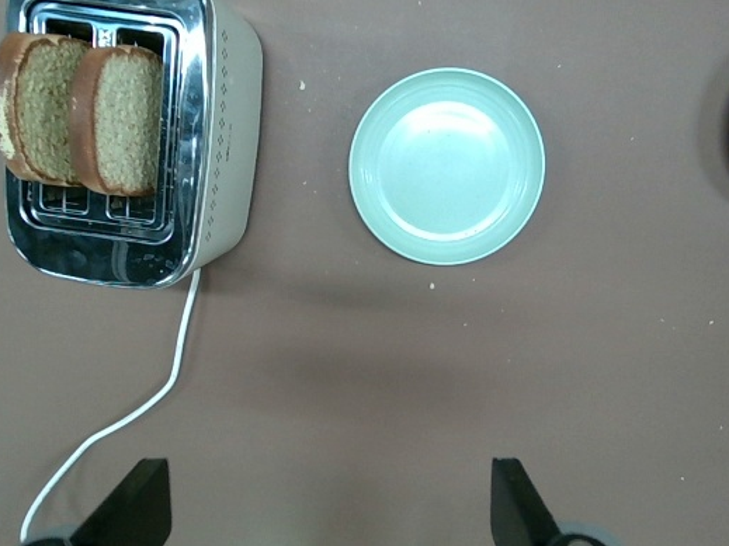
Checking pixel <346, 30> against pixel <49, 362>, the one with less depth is pixel <346, 30>.
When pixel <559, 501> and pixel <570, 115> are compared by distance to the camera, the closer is pixel <570, 115>.
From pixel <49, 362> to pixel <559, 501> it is 62.7 cm.
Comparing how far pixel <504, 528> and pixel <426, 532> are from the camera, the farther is pixel <426, 532>.
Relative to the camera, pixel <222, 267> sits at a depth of 60.6 cm.
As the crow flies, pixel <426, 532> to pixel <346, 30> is 58.6 cm.
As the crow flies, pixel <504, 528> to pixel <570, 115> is 51.3 cm.
